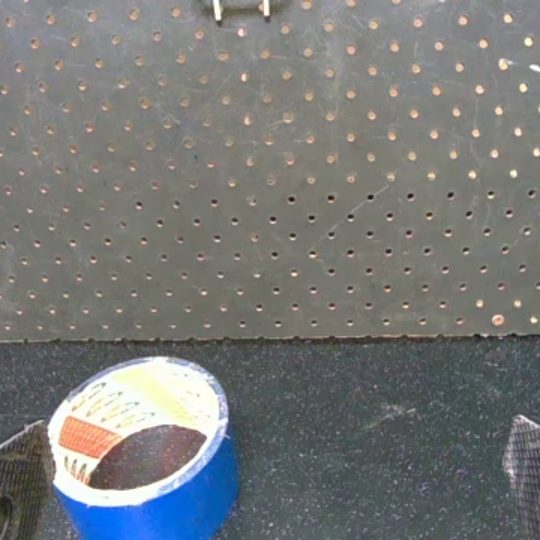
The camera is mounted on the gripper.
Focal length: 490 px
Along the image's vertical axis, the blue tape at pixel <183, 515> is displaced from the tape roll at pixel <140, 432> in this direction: down.
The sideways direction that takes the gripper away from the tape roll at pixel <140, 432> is right.
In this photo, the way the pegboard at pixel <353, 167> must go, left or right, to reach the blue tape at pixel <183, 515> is left.
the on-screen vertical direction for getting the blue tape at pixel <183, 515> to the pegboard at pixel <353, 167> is up
